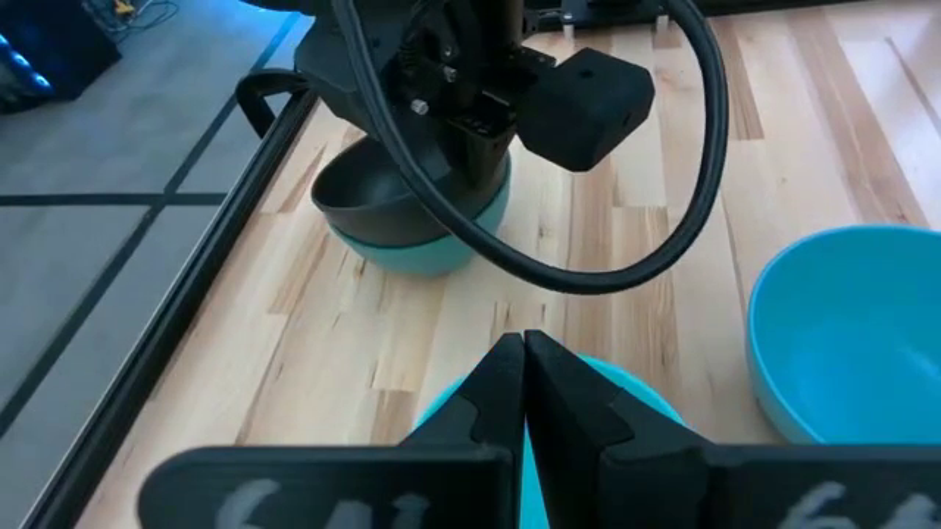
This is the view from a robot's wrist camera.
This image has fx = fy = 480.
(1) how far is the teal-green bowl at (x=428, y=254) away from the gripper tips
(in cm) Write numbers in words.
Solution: twenty-five centimetres
